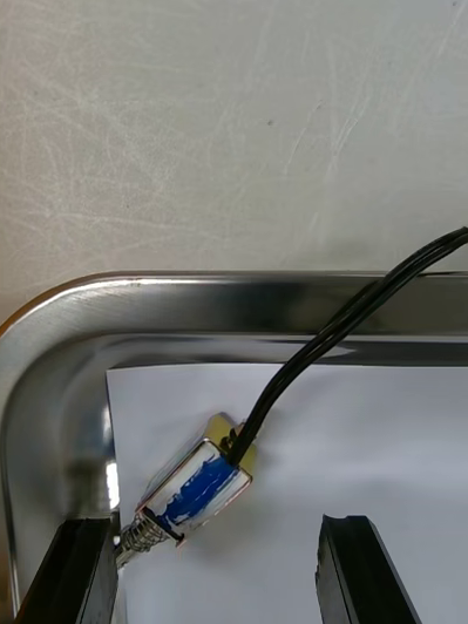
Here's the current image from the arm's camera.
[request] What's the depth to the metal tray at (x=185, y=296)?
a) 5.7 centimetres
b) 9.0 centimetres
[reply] b
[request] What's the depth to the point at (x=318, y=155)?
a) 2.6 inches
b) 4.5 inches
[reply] b
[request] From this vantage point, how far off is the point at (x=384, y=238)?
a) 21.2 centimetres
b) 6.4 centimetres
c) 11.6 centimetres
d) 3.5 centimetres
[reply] c
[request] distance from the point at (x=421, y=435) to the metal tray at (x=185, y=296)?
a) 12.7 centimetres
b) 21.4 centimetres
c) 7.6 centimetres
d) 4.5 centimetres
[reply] c
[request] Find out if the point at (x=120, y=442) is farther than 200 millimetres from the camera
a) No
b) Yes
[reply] a
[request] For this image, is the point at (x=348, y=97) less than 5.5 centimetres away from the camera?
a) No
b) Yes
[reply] a
